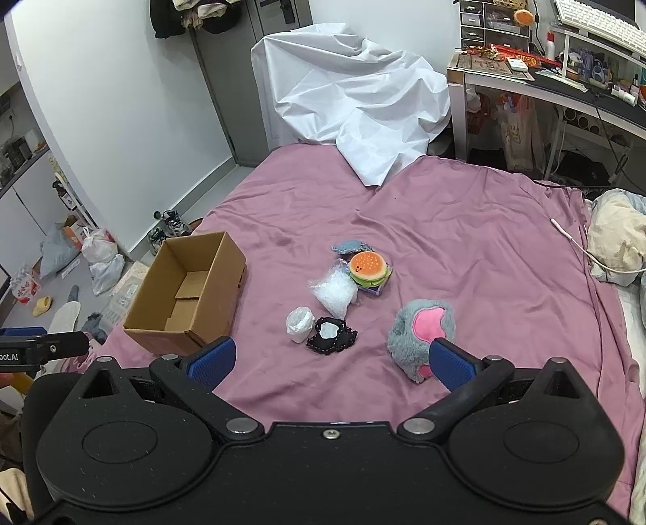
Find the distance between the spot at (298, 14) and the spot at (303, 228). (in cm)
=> roughly 98.6 centimeters
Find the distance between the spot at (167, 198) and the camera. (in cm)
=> roughly 140.6 centimeters
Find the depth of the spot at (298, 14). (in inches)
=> roughly 34.8 inches
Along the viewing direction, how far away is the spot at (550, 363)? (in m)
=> roughly 0.074 meters
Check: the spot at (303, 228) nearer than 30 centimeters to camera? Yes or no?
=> no
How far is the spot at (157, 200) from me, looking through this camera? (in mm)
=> roughly 1351 millimeters
